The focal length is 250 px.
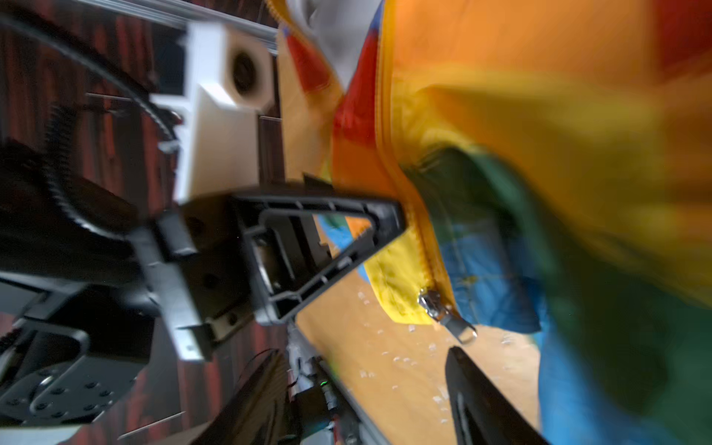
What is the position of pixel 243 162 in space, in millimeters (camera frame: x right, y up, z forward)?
(-68, 31, 142)

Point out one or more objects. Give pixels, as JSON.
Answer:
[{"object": "metal zipper slider", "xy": [443, 312]}]

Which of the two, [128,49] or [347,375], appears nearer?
[347,375]

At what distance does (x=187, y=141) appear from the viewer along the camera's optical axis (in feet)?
0.384

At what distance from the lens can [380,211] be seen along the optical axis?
4.16 inches

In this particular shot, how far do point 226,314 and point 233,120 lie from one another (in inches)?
3.59

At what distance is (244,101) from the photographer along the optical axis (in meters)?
0.125

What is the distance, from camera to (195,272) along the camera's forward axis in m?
0.101

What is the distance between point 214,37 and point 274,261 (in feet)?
0.314

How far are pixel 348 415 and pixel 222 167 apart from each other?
0.412 meters

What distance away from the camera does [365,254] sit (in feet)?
0.364

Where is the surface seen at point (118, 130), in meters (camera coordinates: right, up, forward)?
(-0.537, 0.183, 0.546)

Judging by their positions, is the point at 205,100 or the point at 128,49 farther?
the point at 128,49

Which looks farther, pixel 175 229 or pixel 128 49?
pixel 128 49

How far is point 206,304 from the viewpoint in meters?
0.104

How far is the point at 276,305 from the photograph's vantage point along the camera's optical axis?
119 millimetres

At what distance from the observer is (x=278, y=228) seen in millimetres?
119
